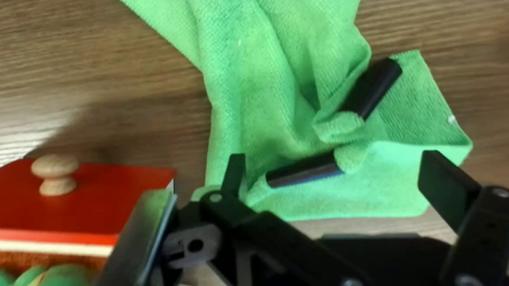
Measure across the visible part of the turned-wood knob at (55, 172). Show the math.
Physical size ≈ 2.5 cm
Edge pixels: (55, 154), (55, 195)
Apparent size = 195 − 154 = 41 px
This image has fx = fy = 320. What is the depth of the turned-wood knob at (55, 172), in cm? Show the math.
Depth = focal length × physical size ÷ apparent size = 320 × 2.5 ÷ 41 = 19.5 cm
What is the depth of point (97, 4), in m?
0.211
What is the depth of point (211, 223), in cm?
10.7
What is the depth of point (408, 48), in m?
0.215
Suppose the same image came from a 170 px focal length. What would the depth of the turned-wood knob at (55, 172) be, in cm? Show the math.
Depth = focal length × physical size ÷ apparent size = 170 × 2.5 ÷ 41 = 10.4 cm
